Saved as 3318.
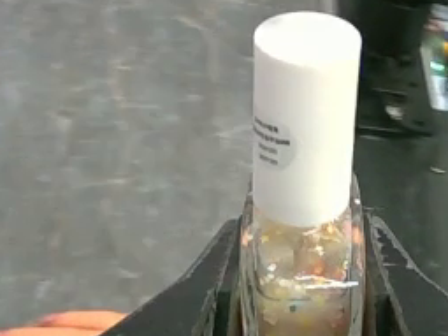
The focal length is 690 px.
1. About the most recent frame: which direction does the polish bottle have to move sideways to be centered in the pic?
left
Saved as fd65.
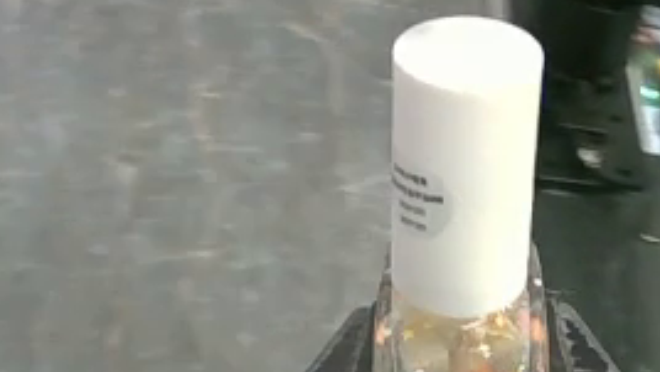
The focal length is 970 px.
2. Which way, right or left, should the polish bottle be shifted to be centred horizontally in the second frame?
left
